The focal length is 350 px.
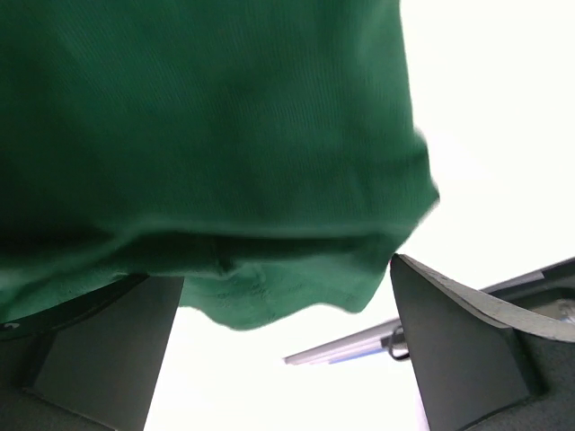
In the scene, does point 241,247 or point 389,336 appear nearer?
point 241,247

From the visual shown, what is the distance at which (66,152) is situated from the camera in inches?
3.90

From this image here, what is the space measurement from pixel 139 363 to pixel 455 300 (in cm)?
9.4

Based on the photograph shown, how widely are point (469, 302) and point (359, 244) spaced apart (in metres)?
0.05

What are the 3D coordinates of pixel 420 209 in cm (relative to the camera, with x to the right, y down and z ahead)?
(4.7, -0.4, 12.1)

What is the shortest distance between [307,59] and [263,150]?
2.9cm

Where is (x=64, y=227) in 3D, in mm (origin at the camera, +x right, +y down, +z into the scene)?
(-71, 2, 112)

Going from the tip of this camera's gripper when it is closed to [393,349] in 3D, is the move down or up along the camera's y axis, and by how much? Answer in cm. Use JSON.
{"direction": "down", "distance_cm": 13.2}

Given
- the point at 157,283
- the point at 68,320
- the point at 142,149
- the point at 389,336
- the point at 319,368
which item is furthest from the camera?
the point at 319,368

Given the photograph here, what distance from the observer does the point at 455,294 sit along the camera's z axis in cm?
9.5

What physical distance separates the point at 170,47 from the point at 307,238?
3.05 inches

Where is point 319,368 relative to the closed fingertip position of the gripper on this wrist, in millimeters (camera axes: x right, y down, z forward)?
(61, 231, 431)

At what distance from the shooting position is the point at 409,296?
127mm

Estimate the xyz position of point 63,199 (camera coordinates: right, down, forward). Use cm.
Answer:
(-6.8, -0.6, 10.8)

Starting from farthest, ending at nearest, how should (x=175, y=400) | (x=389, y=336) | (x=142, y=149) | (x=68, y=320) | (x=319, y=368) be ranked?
(x=319, y=368)
(x=175, y=400)
(x=389, y=336)
(x=142, y=149)
(x=68, y=320)

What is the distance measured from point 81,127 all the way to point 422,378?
129 mm

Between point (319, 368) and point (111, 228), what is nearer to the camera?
point (111, 228)

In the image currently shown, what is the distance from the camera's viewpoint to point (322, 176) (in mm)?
108

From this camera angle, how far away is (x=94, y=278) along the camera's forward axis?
124mm

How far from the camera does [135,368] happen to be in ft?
0.34

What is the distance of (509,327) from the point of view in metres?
0.07

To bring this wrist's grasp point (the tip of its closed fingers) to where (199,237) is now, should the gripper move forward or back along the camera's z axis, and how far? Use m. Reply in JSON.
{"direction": "back", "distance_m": 0.026}

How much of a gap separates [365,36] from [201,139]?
0.165ft

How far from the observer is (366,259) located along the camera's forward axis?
144 mm

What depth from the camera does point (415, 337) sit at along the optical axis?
0.393 ft

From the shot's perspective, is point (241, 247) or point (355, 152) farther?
point (241, 247)

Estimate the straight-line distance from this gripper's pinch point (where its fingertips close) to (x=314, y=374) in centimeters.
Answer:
48.7
